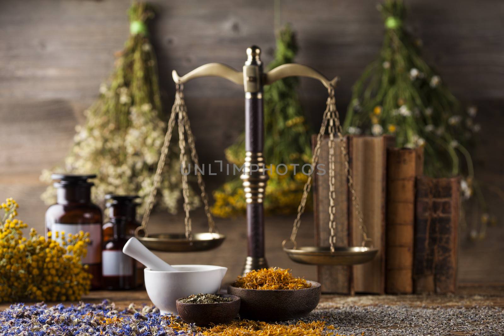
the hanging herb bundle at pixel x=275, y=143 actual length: 1.1 feet
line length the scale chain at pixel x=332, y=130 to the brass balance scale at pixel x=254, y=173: 0.5 feet
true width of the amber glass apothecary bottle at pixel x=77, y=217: 0.3 feet
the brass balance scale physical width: 1.1 feet
